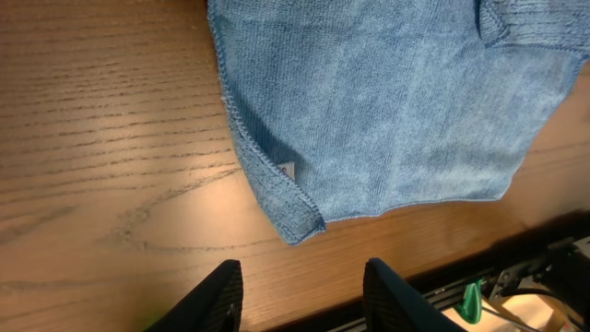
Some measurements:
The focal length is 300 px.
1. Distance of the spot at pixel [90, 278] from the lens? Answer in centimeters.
20.8
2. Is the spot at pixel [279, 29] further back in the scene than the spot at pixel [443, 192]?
no
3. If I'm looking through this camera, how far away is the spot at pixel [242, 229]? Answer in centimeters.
22.9
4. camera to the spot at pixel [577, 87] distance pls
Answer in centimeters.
26.9
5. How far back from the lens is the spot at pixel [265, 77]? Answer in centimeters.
17.4
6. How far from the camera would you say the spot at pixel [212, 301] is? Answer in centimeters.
6.7
